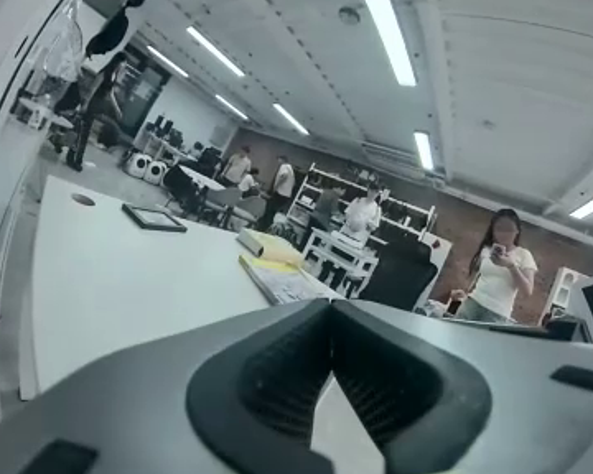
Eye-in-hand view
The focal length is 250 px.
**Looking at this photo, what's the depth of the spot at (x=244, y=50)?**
345.5 cm, roughly.

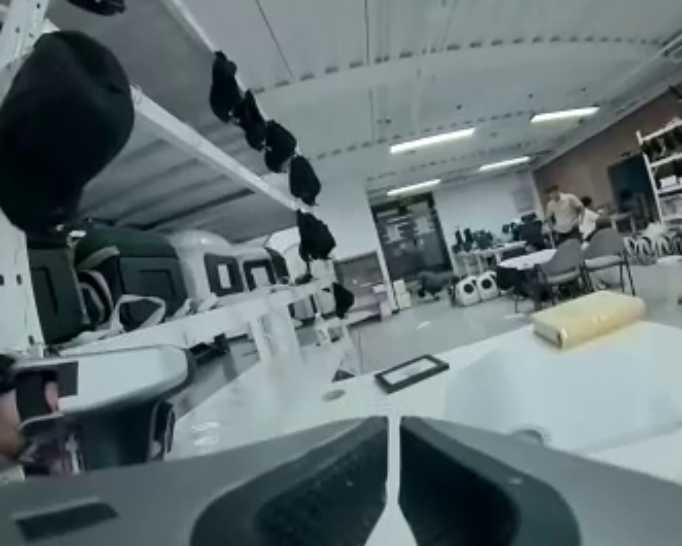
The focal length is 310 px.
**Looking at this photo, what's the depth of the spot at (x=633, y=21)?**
184.3 cm, roughly.

